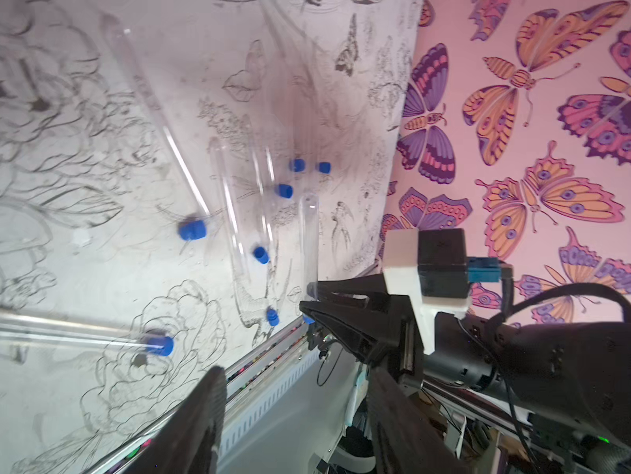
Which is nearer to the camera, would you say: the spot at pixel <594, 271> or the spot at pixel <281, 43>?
I'd say the spot at pixel <281, 43>.
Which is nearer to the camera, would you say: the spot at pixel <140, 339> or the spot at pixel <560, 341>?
I'd say the spot at pixel <560, 341>.
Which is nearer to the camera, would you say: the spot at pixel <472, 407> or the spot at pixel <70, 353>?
I'd say the spot at pixel <70, 353>.
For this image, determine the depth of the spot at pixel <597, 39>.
0.551 m, roughly.
